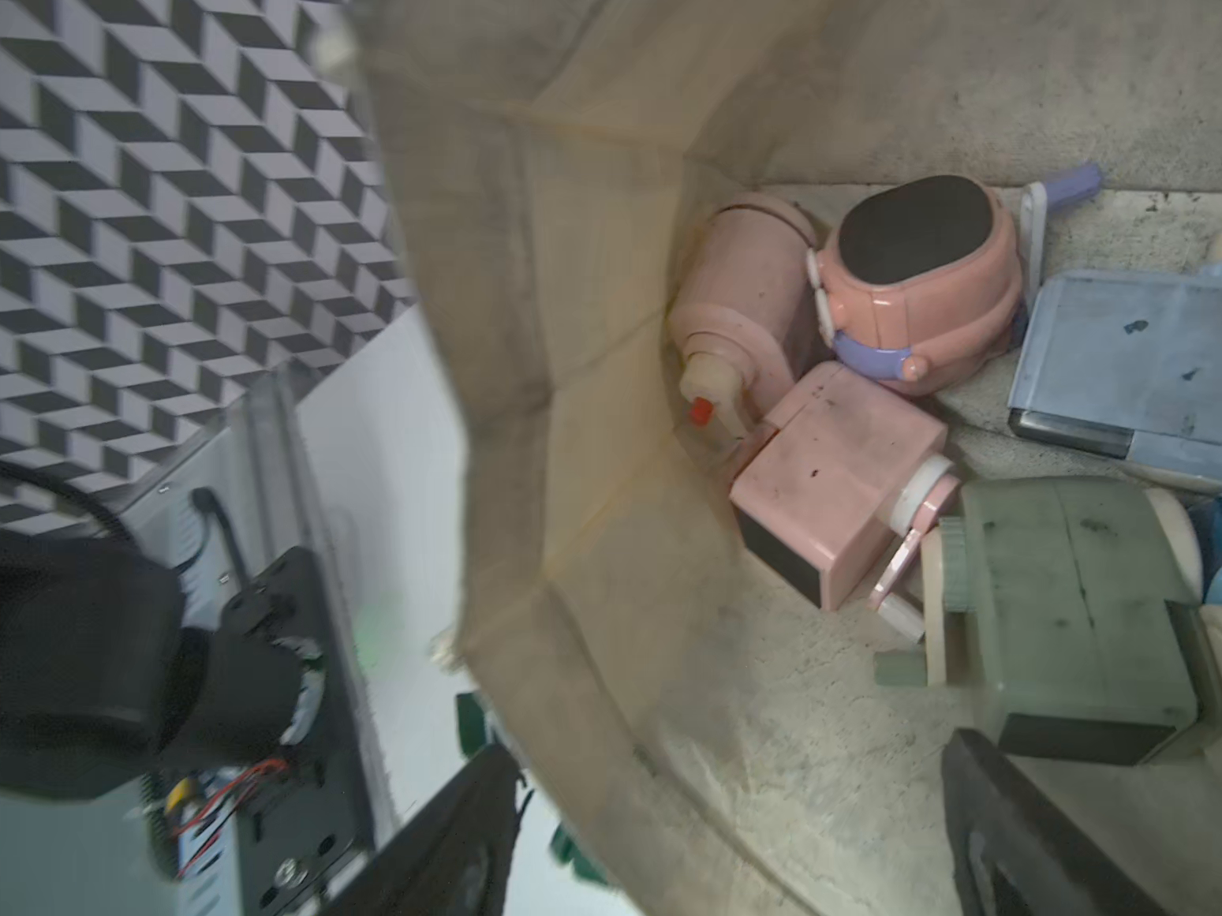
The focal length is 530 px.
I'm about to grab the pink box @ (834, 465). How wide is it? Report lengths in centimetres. 5.5 cm
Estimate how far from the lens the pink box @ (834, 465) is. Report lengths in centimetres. 18.3 cm
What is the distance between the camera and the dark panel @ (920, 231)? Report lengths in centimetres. 18.3 cm
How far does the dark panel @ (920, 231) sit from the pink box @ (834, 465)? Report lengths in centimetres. 8.1 cm
